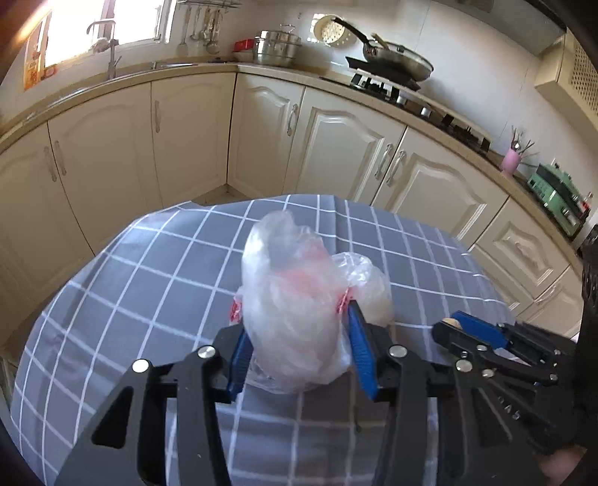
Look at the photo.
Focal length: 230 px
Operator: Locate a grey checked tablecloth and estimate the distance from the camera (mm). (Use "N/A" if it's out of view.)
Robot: (150, 284), 141 millimeters
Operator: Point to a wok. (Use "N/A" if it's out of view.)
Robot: (396, 64)
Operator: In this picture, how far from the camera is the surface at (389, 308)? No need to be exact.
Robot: 142 millimeters
